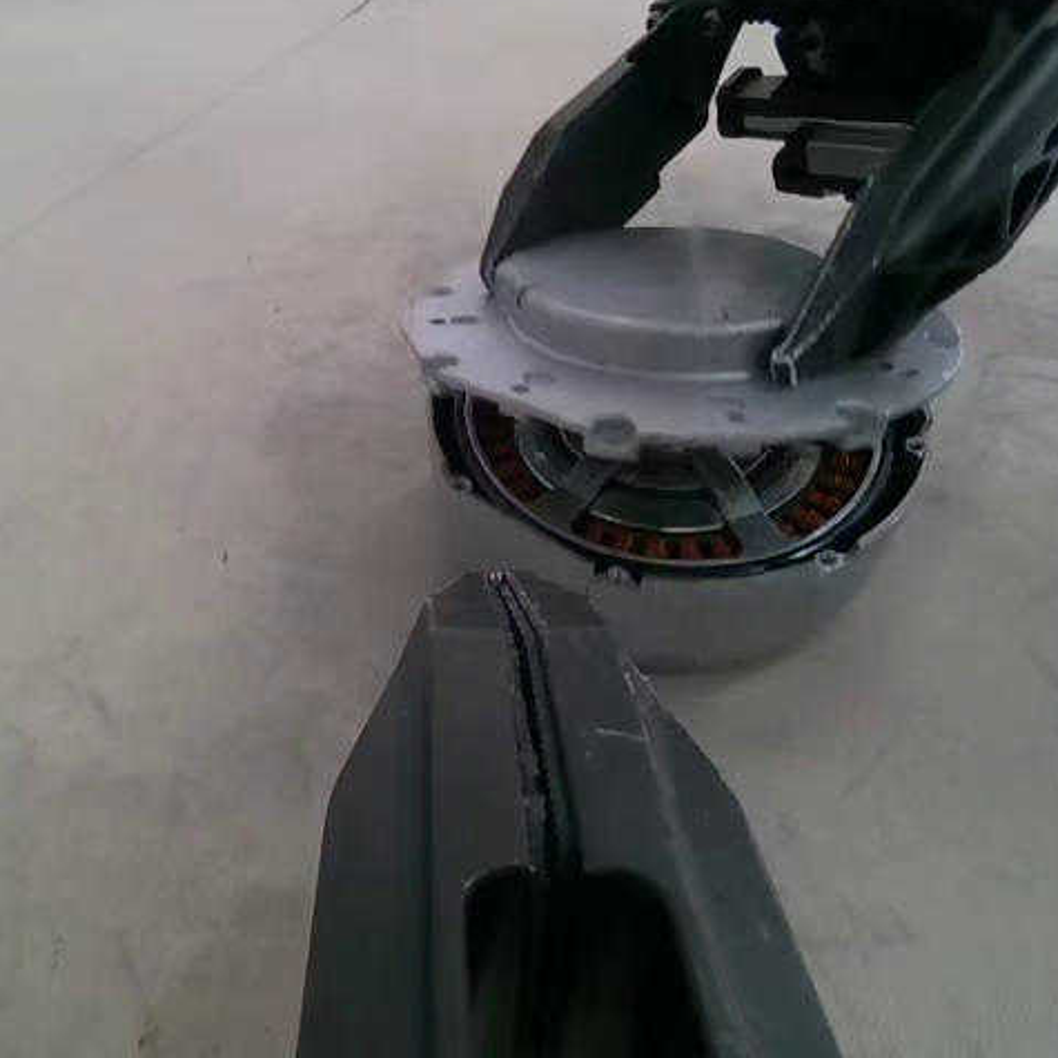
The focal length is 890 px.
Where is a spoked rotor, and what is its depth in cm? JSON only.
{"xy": [676, 482], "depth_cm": 13.3}
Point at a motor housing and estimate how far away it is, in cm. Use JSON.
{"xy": [698, 549], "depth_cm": 12.8}
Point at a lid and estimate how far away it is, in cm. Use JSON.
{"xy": [687, 324], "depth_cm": 12.4}
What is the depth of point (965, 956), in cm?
10.8
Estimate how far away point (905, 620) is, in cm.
14.8
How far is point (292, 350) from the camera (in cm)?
21.6
